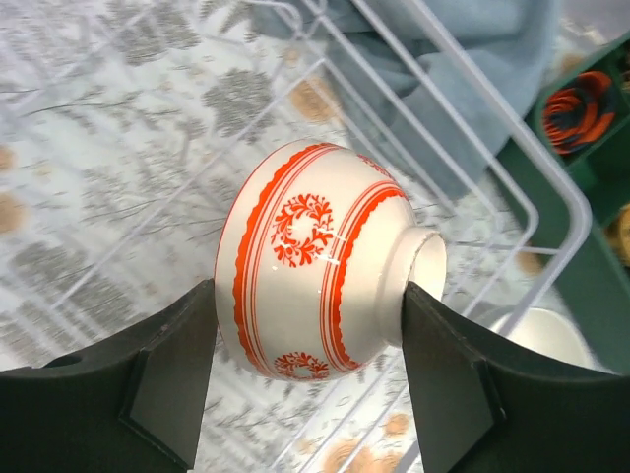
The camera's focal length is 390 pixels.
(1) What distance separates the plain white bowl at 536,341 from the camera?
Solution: Close to 0.322 m.
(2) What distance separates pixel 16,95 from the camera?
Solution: Close to 0.274 m.
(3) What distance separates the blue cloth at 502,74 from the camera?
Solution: Close to 0.274 m.
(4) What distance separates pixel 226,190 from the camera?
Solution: Close to 0.309 m.
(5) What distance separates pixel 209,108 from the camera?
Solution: Close to 0.308 m.
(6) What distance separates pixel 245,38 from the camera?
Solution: Close to 0.317 m.
